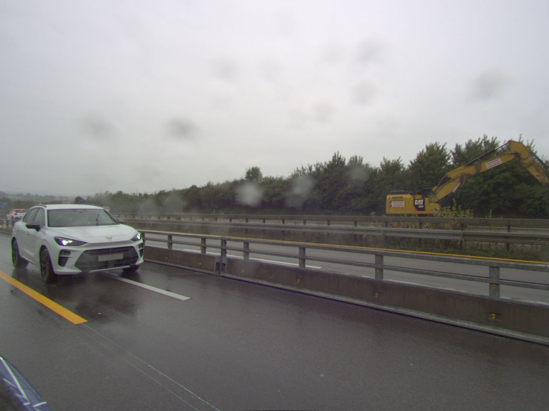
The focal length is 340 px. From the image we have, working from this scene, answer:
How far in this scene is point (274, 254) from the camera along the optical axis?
11.2m

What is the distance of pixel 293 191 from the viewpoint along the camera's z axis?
47.5m

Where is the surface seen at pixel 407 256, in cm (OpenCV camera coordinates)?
(404, 148, 1025)

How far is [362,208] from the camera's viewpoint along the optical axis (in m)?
39.9

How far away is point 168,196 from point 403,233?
7066 cm

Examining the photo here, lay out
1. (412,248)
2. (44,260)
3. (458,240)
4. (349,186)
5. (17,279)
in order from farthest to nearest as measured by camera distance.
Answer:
(349,186) → (412,248) → (458,240) → (17,279) → (44,260)

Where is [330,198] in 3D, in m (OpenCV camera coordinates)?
(7.20, -0.93, 43.41)

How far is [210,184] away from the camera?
6727 cm

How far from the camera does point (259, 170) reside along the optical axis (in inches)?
2285

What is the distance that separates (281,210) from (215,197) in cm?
1482

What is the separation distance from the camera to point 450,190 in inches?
938

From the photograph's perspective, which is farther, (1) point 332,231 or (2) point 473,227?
(1) point 332,231

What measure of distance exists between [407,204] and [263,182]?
33548mm

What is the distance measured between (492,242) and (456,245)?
55.4 inches

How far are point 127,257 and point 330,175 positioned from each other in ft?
124

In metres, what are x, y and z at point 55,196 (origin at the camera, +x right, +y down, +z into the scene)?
(-25.15, -1.01, 40.08)

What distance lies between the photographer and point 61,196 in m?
40.5

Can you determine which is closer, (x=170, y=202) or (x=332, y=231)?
(x=332, y=231)

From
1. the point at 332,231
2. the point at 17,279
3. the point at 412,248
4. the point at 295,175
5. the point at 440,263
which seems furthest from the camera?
the point at 295,175

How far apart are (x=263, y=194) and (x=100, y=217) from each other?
44.8 m

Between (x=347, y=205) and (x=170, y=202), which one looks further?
(x=170, y=202)

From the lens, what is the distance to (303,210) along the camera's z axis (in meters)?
47.0

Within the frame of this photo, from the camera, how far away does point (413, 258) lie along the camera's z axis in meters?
9.83
